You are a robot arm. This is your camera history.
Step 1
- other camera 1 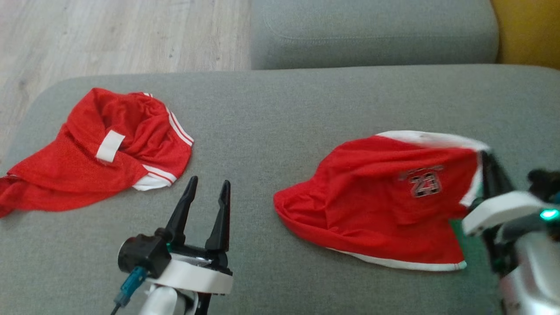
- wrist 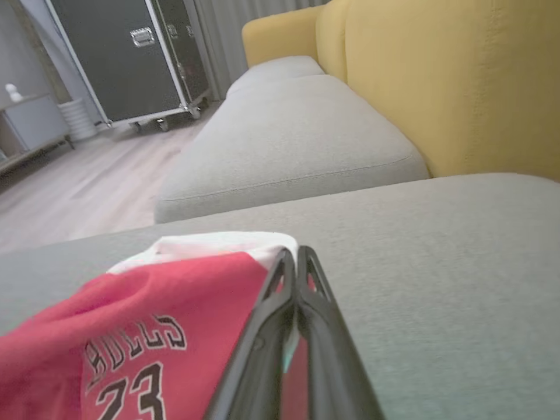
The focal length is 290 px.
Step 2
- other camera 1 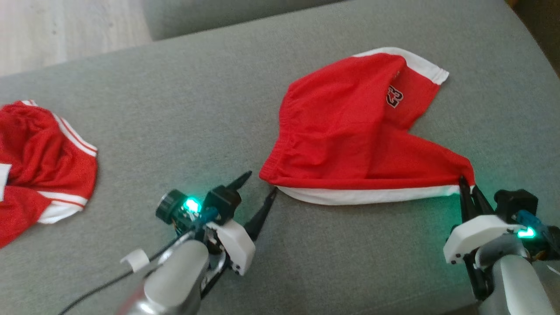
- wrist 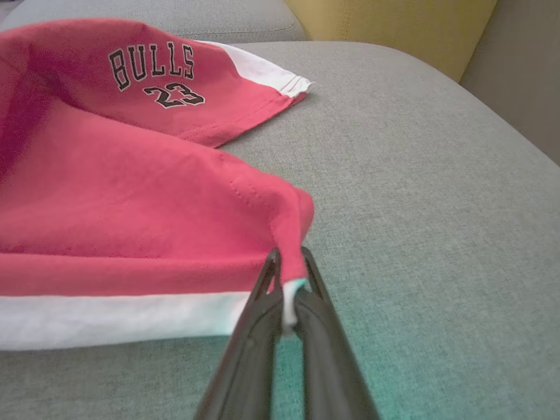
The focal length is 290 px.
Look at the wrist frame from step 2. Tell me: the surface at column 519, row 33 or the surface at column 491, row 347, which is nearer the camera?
surface at column 491, row 347
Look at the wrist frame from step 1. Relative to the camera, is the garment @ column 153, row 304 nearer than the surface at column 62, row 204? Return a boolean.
True
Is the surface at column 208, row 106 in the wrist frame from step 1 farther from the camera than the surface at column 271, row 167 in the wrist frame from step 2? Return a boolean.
True
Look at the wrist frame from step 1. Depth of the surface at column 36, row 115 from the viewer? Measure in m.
2.33
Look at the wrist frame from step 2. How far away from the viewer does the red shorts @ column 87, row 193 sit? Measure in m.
0.15
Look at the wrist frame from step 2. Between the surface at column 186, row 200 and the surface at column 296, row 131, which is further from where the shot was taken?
surface at column 296, row 131
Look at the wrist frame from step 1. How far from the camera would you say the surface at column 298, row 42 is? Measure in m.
2.41
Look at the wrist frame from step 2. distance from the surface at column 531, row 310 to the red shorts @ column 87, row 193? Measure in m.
0.24
